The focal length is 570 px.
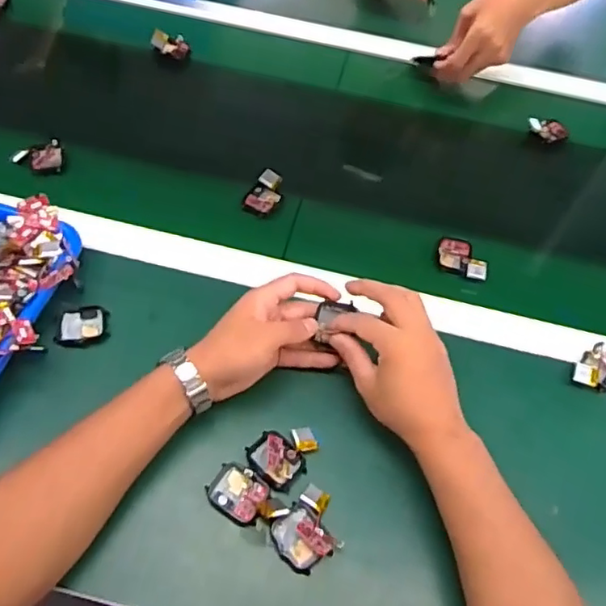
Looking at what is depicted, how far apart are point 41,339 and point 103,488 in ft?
0.529

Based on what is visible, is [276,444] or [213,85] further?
[213,85]

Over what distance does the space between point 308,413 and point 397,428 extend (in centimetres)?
8.8

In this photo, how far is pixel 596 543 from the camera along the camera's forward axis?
1.650 feet

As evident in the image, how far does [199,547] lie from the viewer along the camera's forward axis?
1.442 ft

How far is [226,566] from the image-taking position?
43.6 centimetres

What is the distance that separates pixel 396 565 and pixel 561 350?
10.19 inches

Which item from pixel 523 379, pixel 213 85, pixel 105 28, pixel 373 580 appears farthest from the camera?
pixel 105 28

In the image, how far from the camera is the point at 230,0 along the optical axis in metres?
0.918

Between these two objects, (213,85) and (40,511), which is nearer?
(40,511)

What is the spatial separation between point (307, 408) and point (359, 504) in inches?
3.62

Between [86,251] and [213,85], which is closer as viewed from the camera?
[86,251]

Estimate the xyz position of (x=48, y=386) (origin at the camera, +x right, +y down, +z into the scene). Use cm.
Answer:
(-23.2, 7.6, 52.0)

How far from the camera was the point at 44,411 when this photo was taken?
52.1 cm

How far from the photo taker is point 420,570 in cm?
44.4

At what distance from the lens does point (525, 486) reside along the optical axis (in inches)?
21.17

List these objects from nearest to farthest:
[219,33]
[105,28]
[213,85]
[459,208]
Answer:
[213,85], [459,208], [219,33], [105,28]

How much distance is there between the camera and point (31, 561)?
1.280 feet

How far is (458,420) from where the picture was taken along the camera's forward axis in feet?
1.465

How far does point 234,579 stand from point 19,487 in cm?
17.0

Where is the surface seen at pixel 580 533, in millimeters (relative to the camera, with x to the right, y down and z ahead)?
(248, 206, 510)

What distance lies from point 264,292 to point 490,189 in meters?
0.467

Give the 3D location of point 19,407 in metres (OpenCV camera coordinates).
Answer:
(-0.250, 0.092, 0.505)
